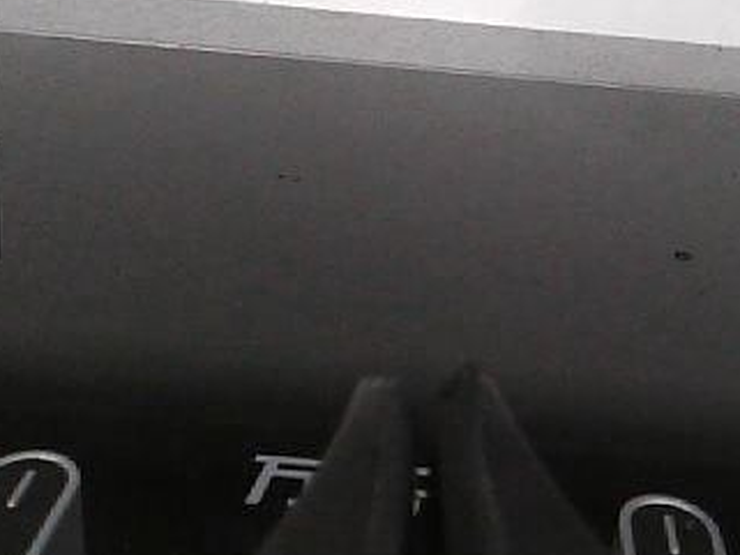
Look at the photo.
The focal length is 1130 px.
> Would you say pixel column 150, row 28 is behind pixel column 8, row 505, depth-wise, from the camera's view? Return a boolean.
true
> Would you say pixel column 351, row 540 is behind pixel column 561, row 466, depth-wise, from the camera's view? Return a boolean.
false
> Would you say pixel column 63, row 544 is behind pixel column 210, row 19, depth-wise, from the camera's view? Return a boolean.
false
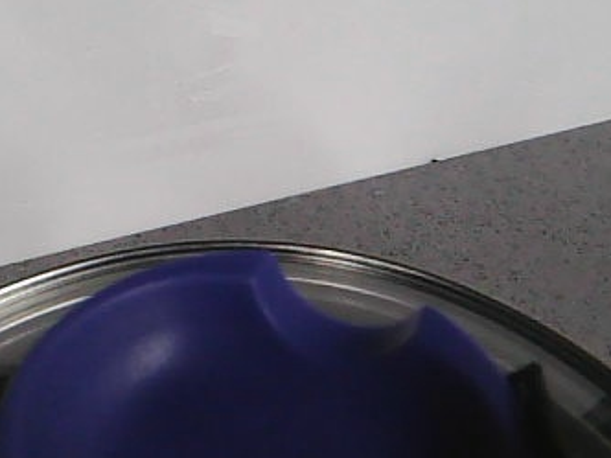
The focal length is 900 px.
> Would you say pixel column 89, row 103 is behind pixel column 413, row 129, depth-wise, from the camera's view? Return a boolean.
false
> Would you say pixel column 221, row 335 is behind pixel column 159, row 127, depth-wise, from the camera's view? Return a boolean.
false
> Would you say pixel column 240, row 350 is behind pixel column 497, row 254, depth-wise, from the camera's view? Return a boolean.
false
